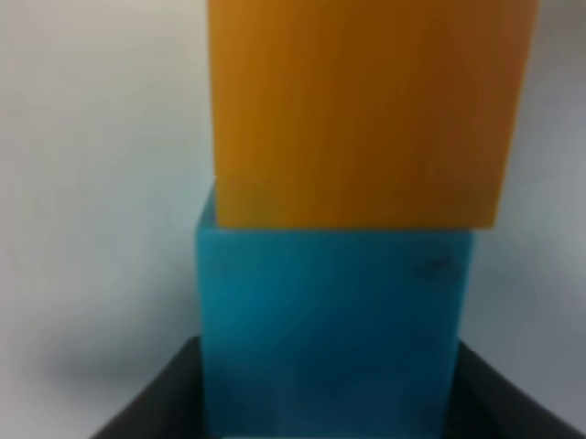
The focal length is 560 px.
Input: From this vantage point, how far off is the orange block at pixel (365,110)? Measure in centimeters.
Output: about 7.8 cm
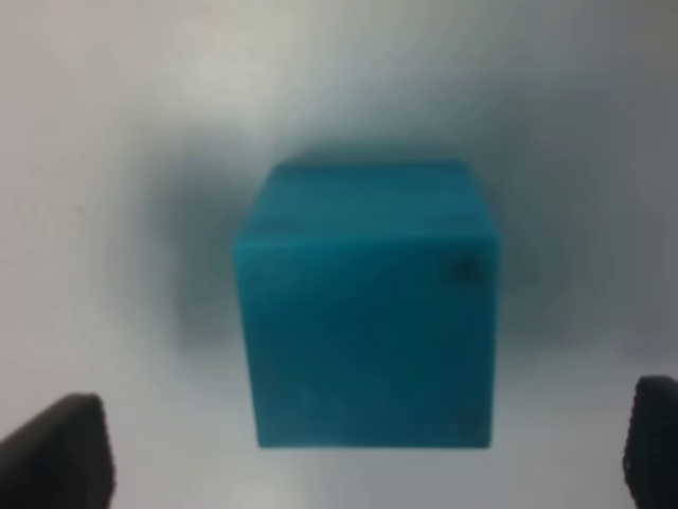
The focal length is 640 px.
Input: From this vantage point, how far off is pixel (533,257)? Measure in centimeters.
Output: about 12.9 cm
